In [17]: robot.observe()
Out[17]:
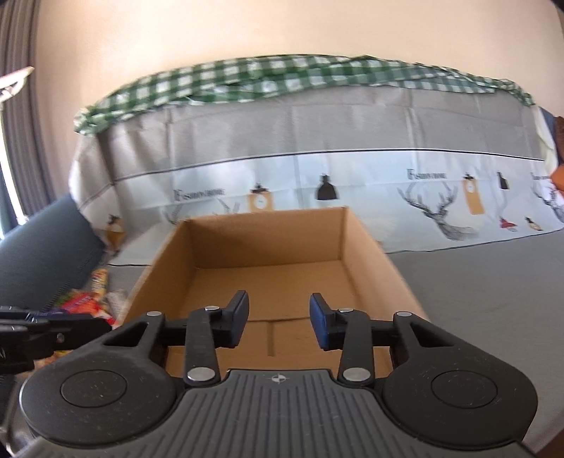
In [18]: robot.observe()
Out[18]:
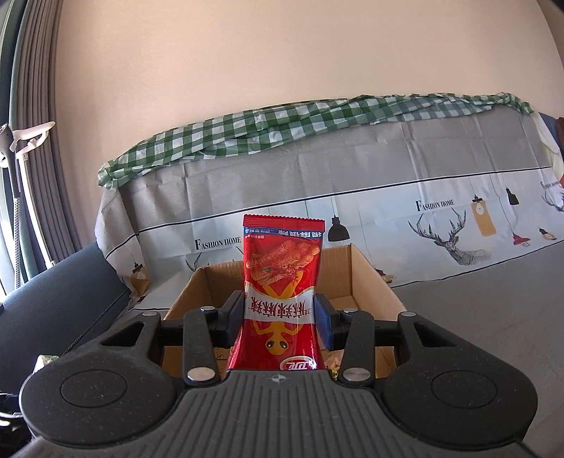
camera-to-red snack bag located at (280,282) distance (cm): 13.4
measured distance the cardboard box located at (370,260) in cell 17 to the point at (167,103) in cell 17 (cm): 61.7
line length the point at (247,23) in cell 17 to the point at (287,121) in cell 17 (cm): 40.5
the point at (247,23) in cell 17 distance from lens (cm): 63.5
